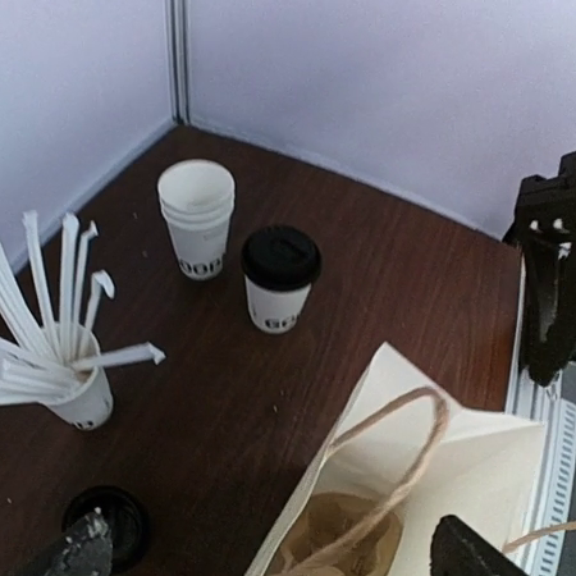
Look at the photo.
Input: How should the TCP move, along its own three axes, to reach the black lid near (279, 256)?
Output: 0.7 centimetres to the right, 3.7 centimetres down, 37.4 centimetres forward
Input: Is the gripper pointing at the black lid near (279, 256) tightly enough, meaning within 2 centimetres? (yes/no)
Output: no
